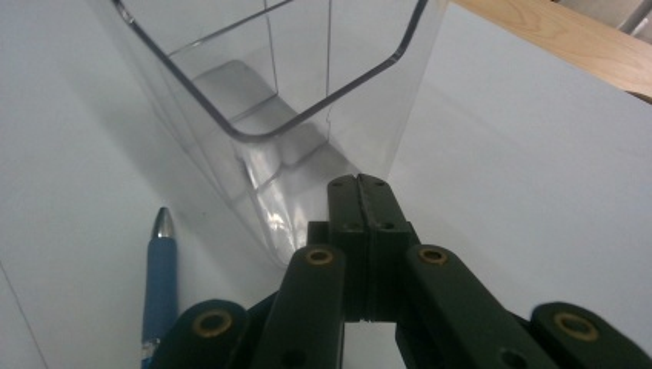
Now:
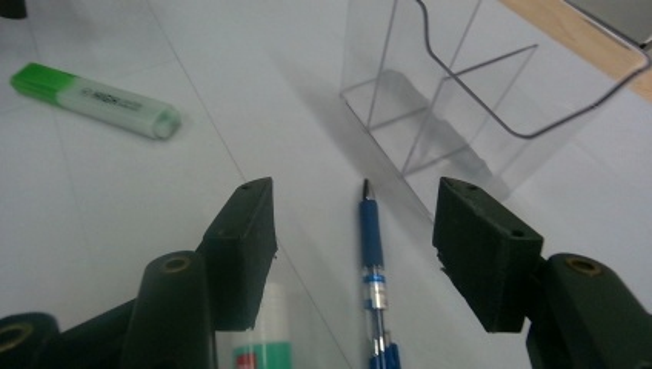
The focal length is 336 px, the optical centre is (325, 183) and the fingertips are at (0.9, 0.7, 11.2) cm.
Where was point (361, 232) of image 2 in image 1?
[148, 291]
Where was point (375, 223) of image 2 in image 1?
[168, 270]
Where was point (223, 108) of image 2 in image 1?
out of view
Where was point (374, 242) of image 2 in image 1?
[156, 301]
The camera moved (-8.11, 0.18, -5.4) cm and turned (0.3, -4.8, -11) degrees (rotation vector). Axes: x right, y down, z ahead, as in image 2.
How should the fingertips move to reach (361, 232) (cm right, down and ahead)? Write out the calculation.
Match in image 1: (148, 291)
Lens distortion: small
Corrected for the turn = (148, 291) rotated by (-0.3, 4.8, 11) degrees = (166, 257)
Disparity in x = 166 - 361 = -195 px
Pixels from centre = 166 - 325 = -159 px
Depth = (focal length * move right - pixels from centre * move ahead) / disparity = (336 * (-8.11) - (-159) * (-5.4)) / (-195) = (-2724.96 - 858.6) / (-195) = -3583.56 / (-195) = 18.4 cm
Right of the camera = (x - centre x) * depth / focal length = (361 - 325) * 18.4 / 336 = 2.0 cm
Down from the camera = (y - centre y) * depth / focal length = (232 - 183) * 18.4 / 336 = 2.7 cm
Offset = (right, down, depth) - fingertips = (2.0, 2.7, 18.4) - (0.9, 0.7, 11.2) = (1.1, 2.0, 7.2) cm
If I closed now, would that point be between the fingertips? no
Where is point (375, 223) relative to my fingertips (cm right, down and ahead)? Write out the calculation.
Match in image 1: (168, 270)
Lens distortion: small
Corrected for the turn = (168, 270) rotated by (-0.3, 4.8, 11) degrees = (188, 241)
Disparity in x = 188 - 375 = -187 px
Pixels from centre = 188 - 325 = -137 px
Depth = (focal length * move right - pixels from centre * move ahead) / disparity = (336 * (-8.11) - (-137) * (-5.4)) / (-187) = (-2724.96 - 739.8) / (-187) = -3464.76 / (-187) = 18.5 cm
Right of the camera = (x - centre x) * depth / focal length = (375 - 325) * 18.5 / 336 = 2.8 cm
Down from the camera = (y - centre y) * depth / focal length = (223 - 183) * 18.5 / 336 = 2.2 cm
Offset = (right, down, depth) - fingertips = (2.8, 2.2, 18.5) - (0.9, 0.7, 11.2) = (1.9, 1.5, 7.3) cm
If I closed now, would that point be between the fingertips? no
